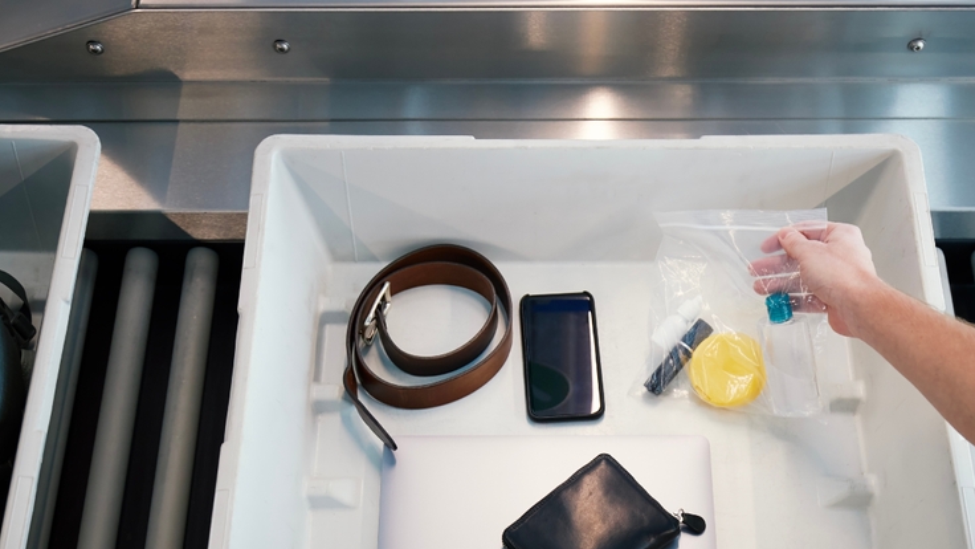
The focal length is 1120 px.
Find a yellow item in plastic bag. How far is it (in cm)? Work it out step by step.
Location: (727, 369)
Edge pixels: (688, 369), (765, 370)
Apparent size = sqrt((765 - 688)^2 + (370 - 369)^2) = 77 px
Physical size ≈ 7.6 cm
Distance from the camera = focal length * physical size / apparent size = 1120 * 7.6 / 77 = 110.5 cm
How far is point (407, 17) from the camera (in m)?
1.200
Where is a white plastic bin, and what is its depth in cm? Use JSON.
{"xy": [587, 222], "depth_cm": 114.8}
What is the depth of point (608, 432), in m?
1.111
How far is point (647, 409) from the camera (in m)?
1.123
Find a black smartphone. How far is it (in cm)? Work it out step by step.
Location: (561, 358)
Edge pixels: (555, 295), (567, 419)
Apparent size = sqrt((567 - 555)^2 + (419 - 295)^2) = 125 px
Physical size ≈ 12.6 cm
Distance from the camera = focal length * physical size / apparent size = 1120 * 12.6 / 125 = 112.9 cm
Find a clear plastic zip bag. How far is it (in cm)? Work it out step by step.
Location: (734, 314)
Edge pixels: (710, 211), (761, 413)
Apparent size = sqrt((761 - 710)^2 + (413 - 211)^2) = 208 px
Physical size ≈ 20.7 cm
Distance from the camera = focal length * physical size / apparent size = 1120 * 20.7 / 208 = 111.5 cm
